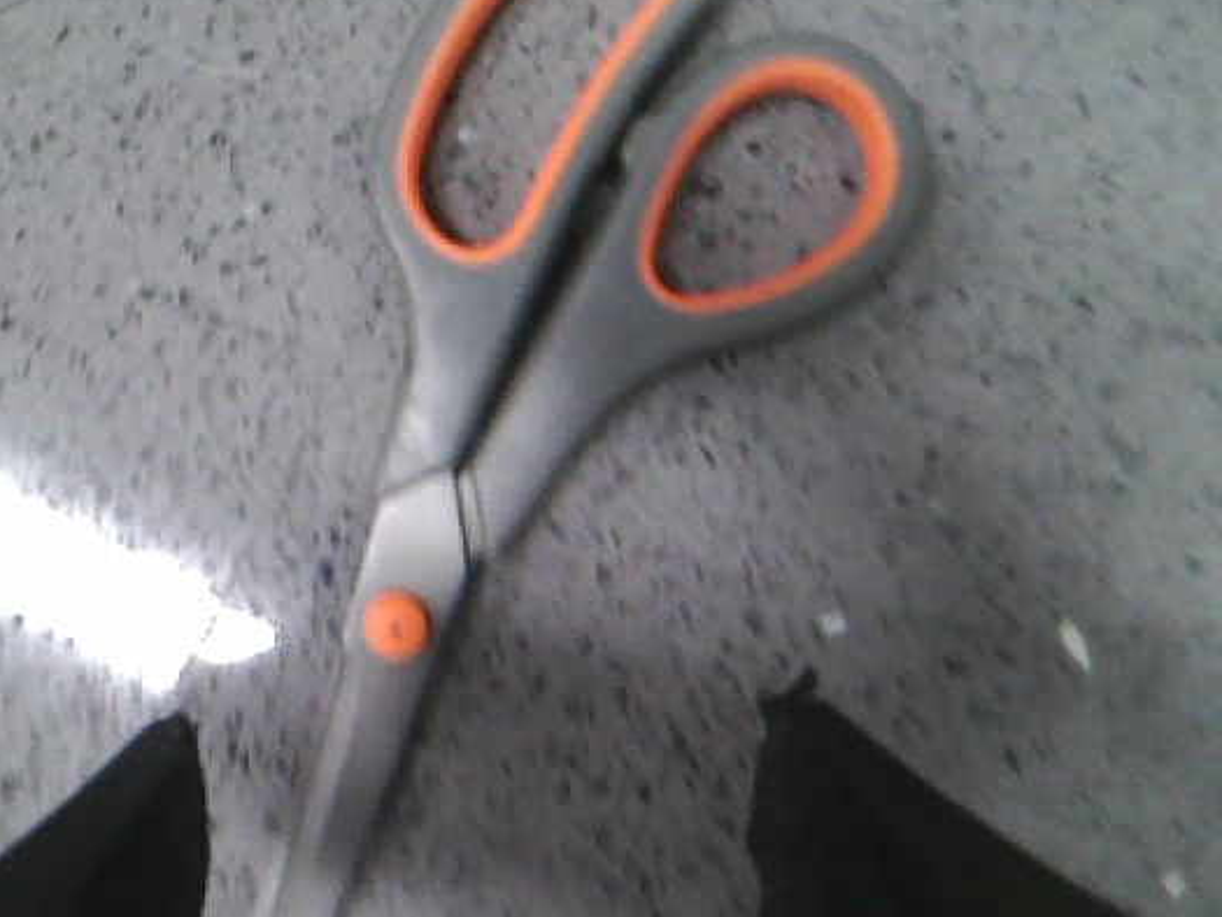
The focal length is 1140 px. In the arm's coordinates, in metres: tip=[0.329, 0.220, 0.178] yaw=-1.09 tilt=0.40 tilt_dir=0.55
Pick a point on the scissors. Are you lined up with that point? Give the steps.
Scissors: pixel (548, 320)
Where the gripper would land: (501, 700)
Offset right in the image: about 0.010 m
Offset up in the image: about 0.059 m
Image right, in the arm's axes = (cos(yaw), sin(yaw)) = (cos(-1.09), sin(-1.09)) = (0.462, -0.887)
Image up, in the arm's axes = (-sin(yaw), cos(yaw)) = (0.887, 0.462)
Move = offset right * image right + offset up * image up = 0.010 * (0.462, -0.887) + 0.059 * (0.887, 0.462) = (0.057, 0.018) m
Goal = tip + move = (0.329, 0.220) + (0.057, 0.018) = (0.386, 0.238) m
Length of the move = sqrt(0.057^2 + 0.018^2) = 0.060 m
Lined up (within 0.02 m)? 0.060 >= 0.02, so no
